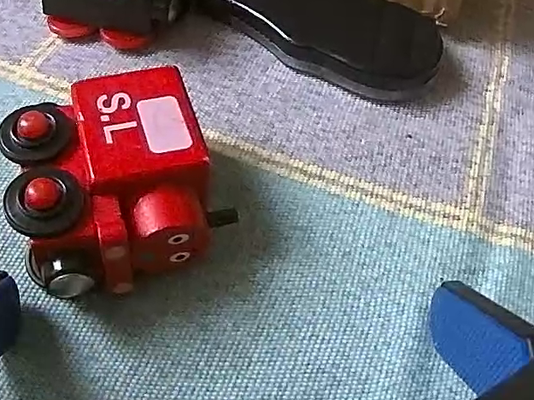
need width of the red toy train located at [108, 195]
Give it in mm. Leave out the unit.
48
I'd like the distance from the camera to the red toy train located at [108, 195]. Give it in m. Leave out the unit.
0.144
